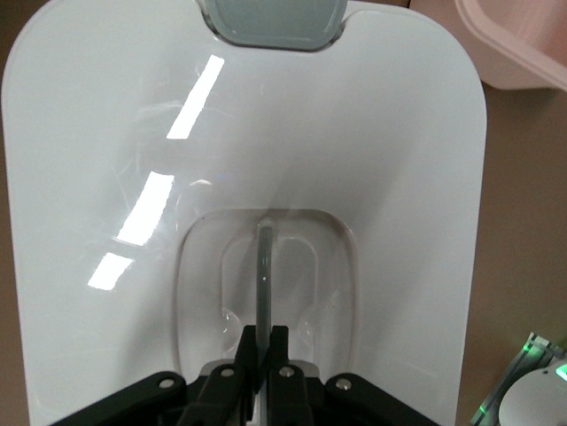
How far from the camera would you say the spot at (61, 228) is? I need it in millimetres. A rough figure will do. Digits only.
166
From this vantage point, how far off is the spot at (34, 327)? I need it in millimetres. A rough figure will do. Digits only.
169
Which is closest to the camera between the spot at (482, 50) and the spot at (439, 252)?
spot at (439, 252)
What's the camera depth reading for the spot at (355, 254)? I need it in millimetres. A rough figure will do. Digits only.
207
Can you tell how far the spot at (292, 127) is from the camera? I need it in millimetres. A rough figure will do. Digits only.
182
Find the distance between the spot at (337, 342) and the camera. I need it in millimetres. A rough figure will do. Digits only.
214
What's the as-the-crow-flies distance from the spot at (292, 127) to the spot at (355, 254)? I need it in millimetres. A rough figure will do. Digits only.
83
